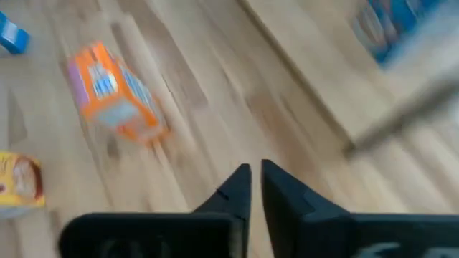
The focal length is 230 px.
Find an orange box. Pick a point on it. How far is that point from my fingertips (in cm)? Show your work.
Where the fingertips would meet: pixel (255, 169), depth ≈ 10.9 cm
Orange box: pixel (117, 101), depth ≈ 22.0 cm
Ahead = object depth − fingertip depth = 22.0 − 10.9 = 11.1 cm
Right of the fingertips ≈ -12.0 cm
Down from the fingertips ≈ -4.5 cm
Distance = √(ahead² + right² + down²) = √(11.1² + (-12.0)² + (-4.5)²) = 17.0 cm
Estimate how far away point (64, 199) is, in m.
0.32
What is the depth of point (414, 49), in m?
0.27
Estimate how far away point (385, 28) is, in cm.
23.5
